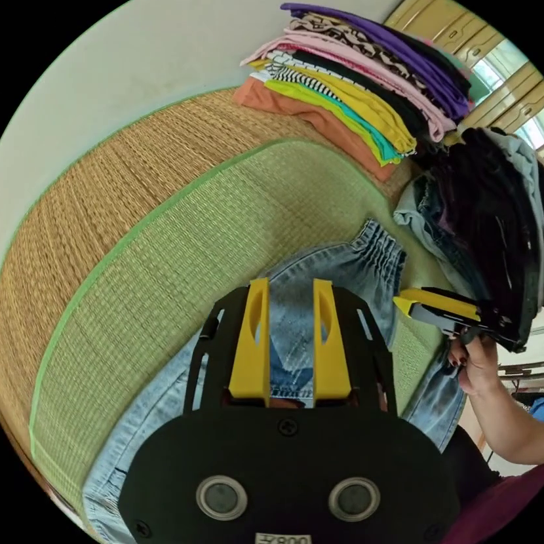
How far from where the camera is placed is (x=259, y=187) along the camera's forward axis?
359 millimetres

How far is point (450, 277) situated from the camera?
0.396m

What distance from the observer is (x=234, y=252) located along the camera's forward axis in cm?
30.6

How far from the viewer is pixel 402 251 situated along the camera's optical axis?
0.366m

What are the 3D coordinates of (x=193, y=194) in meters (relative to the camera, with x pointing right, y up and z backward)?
(-0.153, 0.149, -0.326)

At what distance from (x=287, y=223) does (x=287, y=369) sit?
0.843 ft

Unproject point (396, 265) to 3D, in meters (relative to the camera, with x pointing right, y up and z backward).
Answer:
(0.271, 0.019, -0.347)

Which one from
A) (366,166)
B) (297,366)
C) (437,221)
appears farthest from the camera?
(366,166)

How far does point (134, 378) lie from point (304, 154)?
23.30 inches

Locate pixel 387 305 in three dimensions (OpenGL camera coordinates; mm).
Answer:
(223, -63, -311)

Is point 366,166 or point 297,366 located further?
point 366,166

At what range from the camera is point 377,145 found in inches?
15.40

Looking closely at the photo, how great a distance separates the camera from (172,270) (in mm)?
278

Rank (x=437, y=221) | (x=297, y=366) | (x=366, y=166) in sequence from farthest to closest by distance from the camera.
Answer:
(x=366, y=166) → (x=437, y=221) → (x=297, y=366)

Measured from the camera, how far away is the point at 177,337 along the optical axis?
25.0cm

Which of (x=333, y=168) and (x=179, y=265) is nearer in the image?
(x=179, y=265)

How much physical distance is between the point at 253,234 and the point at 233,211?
0.062 m

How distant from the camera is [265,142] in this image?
16.22 inches

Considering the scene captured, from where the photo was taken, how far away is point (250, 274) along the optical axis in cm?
29.8

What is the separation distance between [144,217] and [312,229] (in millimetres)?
324

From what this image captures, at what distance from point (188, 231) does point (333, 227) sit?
0.281 metres

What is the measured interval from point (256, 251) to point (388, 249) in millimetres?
286

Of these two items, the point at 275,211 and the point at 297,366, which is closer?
the point at 297,366
